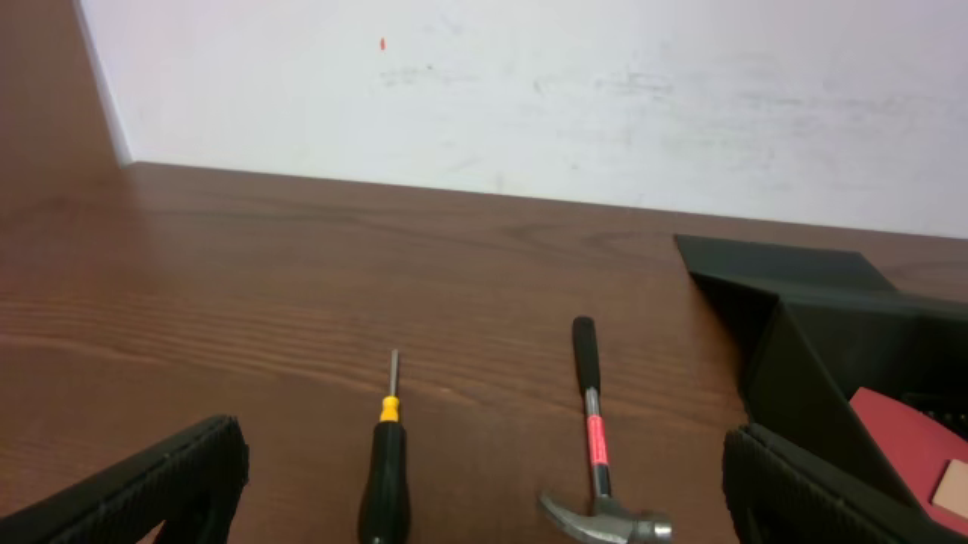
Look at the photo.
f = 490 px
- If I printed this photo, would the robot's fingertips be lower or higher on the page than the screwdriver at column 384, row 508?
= higher
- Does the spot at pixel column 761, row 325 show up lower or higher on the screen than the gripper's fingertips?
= higher
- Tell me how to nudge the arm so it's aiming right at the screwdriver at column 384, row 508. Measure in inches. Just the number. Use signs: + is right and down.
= -2.0, +5.4
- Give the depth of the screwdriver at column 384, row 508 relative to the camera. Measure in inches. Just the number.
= 9.5
